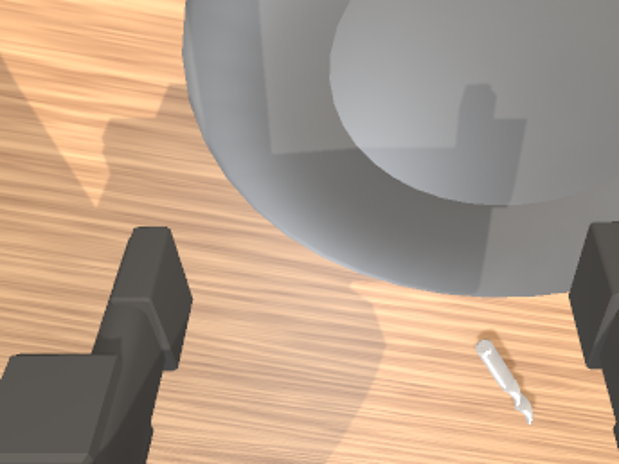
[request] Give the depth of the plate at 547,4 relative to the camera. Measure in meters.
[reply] 0.221
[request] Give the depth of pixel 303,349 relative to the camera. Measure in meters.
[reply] 0.419
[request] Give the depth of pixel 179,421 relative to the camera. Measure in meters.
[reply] 0.511
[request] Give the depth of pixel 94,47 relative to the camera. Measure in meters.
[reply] 0.263
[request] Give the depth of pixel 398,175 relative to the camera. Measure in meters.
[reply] 0.292
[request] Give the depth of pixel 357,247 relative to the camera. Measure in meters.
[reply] 0.315
